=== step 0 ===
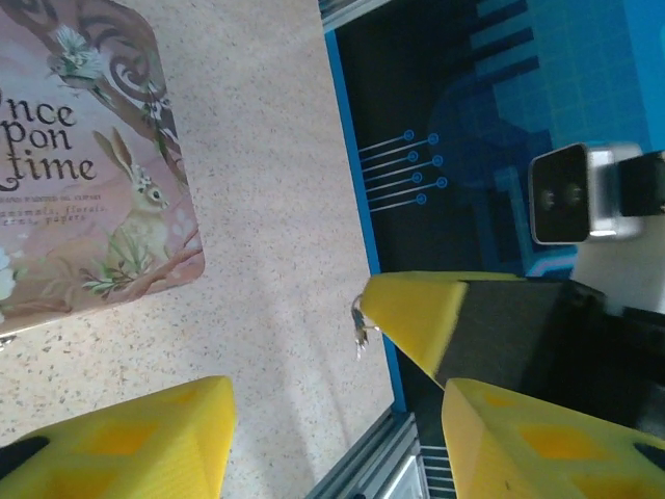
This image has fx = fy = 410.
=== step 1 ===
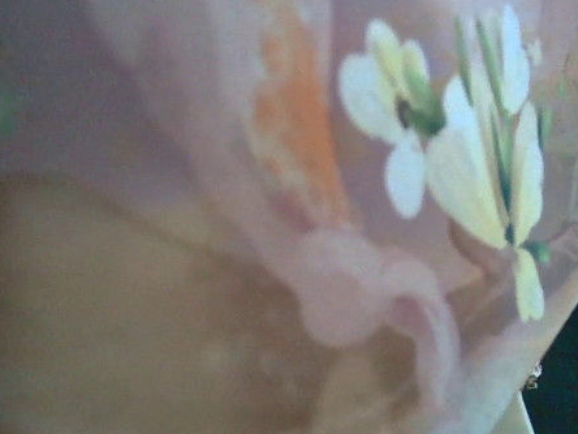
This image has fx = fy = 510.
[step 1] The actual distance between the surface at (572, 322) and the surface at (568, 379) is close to 6.8 centimetres.
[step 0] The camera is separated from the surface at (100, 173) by 21.7 centimetres.
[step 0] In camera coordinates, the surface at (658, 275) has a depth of 14.7 centimetres.
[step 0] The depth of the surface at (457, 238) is 65.9 centimetres.
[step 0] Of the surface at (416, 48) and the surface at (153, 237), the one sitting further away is the surface at (416, 48).
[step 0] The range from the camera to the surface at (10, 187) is 18.1 centimetres.
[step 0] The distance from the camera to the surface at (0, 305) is 17.0 centimetres.
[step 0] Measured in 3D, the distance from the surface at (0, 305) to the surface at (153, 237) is 8.3 centimetres.
